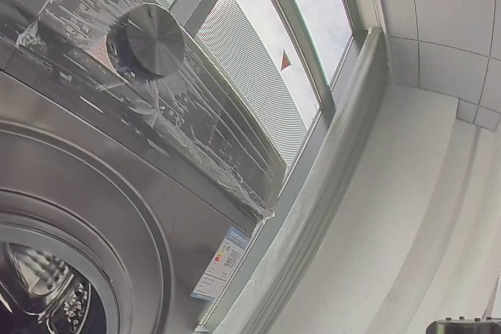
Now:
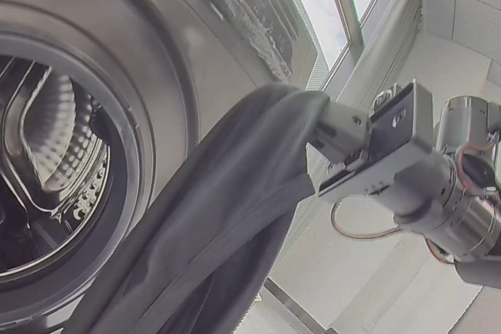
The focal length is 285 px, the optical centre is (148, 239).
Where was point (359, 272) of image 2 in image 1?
[353, 328]
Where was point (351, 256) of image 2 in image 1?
[343, 313]
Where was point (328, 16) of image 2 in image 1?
[298, 83]
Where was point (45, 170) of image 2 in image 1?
[32, 274]
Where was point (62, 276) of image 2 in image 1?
out of view
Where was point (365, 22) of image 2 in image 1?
[334, 85]
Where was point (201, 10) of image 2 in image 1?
[167, 166]
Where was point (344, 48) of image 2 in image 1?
[316, 113]
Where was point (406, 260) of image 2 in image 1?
[399, 309]
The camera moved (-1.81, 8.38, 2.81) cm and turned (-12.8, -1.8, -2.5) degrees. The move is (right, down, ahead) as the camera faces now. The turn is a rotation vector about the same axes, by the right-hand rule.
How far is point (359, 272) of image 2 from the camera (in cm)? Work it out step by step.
Same point in image 1: (353, 328)
Lens distortion: too large to triangulate
Estimated depth: about 193.3 cm
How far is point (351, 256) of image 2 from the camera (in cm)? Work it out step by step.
Same point in image 1: (343, 313)
Lens distortion: too large to triangulate
Estimated depth: about 198.4 cm
